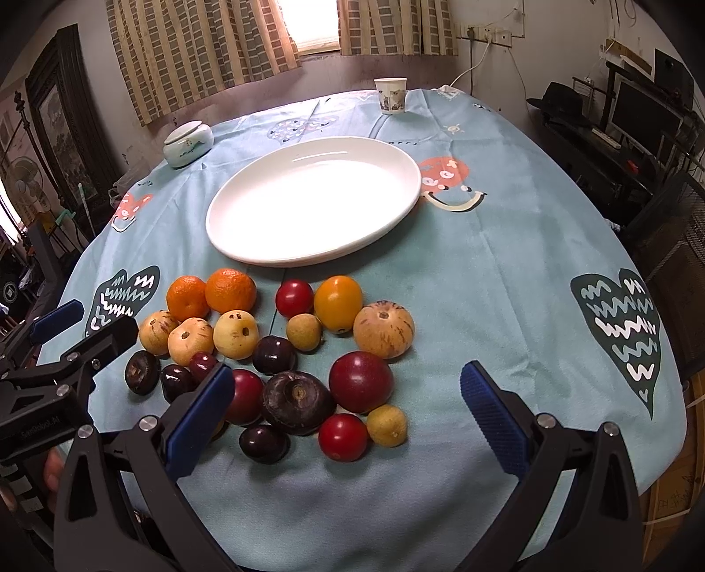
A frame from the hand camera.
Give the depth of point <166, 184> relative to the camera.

0.476 m

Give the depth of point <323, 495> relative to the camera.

0.131 m

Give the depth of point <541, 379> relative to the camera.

0.151 m

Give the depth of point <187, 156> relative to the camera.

0.505 m

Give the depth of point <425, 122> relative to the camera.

0.441 m

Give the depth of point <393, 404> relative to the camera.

0.168 m

